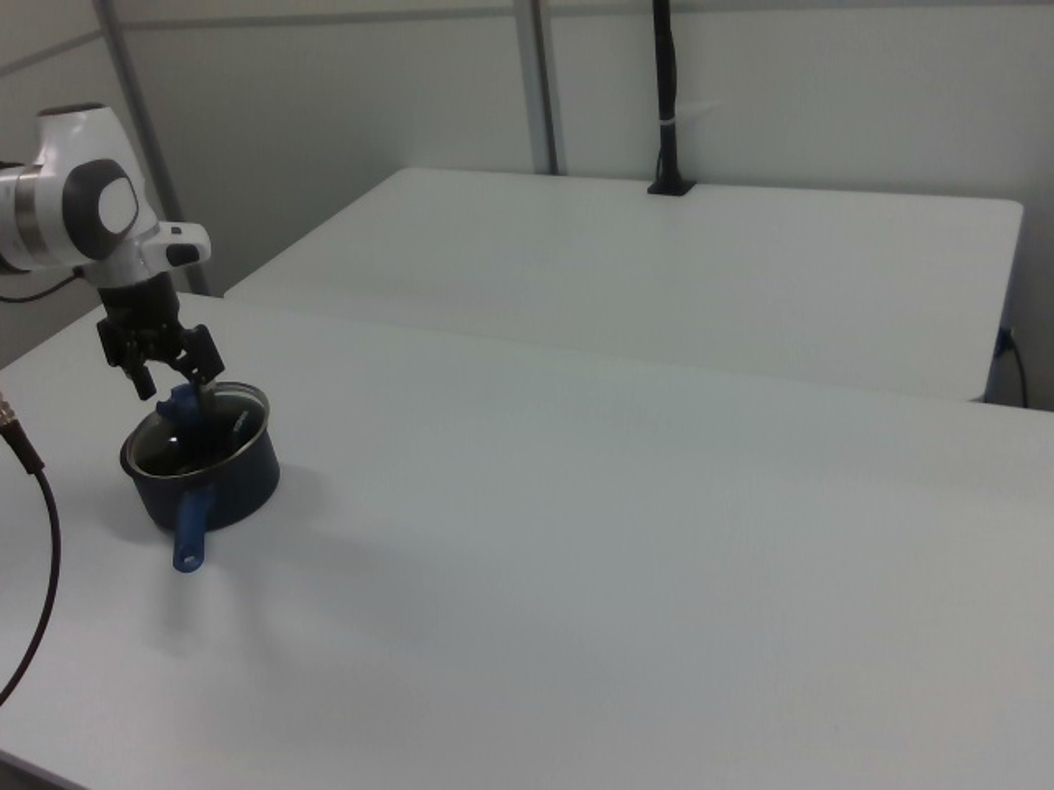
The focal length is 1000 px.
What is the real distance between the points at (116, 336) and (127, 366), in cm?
3.7
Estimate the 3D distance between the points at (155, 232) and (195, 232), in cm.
4.2
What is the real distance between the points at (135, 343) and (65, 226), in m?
0.227
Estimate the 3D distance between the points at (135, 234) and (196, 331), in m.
0.122
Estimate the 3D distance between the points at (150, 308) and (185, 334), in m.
0.045
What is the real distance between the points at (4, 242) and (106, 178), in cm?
10.8
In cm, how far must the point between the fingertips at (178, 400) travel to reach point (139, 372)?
5.6
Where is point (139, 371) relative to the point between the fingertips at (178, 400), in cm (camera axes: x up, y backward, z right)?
3.5, 0.2, -4.5
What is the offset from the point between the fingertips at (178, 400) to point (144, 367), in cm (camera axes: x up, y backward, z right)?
3.9, -0.4, -4.2
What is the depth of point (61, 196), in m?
0.904
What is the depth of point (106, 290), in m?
1.070
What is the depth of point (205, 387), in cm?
112.8
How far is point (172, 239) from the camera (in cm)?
105.1
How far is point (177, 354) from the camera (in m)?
1.121
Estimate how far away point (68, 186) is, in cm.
90.9
